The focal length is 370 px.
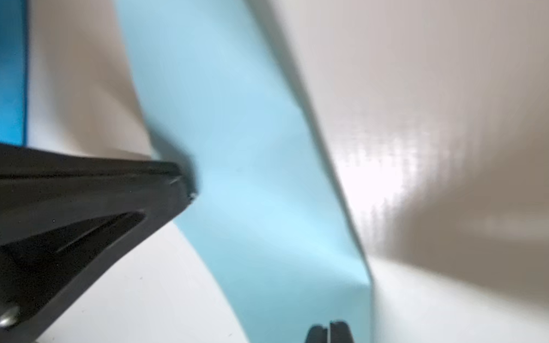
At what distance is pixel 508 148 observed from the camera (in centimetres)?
7.4

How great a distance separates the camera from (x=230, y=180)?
12.5 cm

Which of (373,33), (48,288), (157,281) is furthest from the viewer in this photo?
(157,281)

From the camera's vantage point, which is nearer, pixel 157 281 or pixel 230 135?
pixel 230 135

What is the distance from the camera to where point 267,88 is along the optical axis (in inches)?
3.97

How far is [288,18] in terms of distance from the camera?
3.50 inches

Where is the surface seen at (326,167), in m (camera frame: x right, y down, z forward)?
(0.015, -0.001, 0.102)

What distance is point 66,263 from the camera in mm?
135

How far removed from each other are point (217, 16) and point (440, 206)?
0.075m

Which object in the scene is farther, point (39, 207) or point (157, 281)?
point (157, 281)

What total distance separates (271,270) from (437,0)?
99 millimetres

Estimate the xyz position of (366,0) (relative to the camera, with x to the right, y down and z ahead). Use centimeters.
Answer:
(2.1, -3.5, 7.7)

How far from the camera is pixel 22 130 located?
21.7 cm

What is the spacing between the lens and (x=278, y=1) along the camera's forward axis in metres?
0.088

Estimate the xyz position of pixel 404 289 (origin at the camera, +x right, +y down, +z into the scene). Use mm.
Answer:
(39, 32, 106)

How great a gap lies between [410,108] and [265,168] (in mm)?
48

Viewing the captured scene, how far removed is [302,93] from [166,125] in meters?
0.058

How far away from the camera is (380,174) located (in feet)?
0.309

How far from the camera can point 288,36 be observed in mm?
91

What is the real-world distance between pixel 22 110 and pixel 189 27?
145 mm

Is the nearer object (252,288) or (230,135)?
(230,135)

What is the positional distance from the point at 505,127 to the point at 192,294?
0.154 m

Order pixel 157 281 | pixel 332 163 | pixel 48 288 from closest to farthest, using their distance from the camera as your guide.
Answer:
1. pixel 332 163
2. pixel 48 288
3. pixel 157 281
